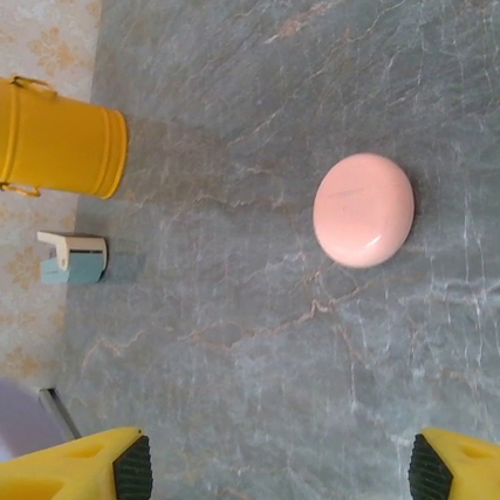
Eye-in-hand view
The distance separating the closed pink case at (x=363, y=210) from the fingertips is 0.120 metres.
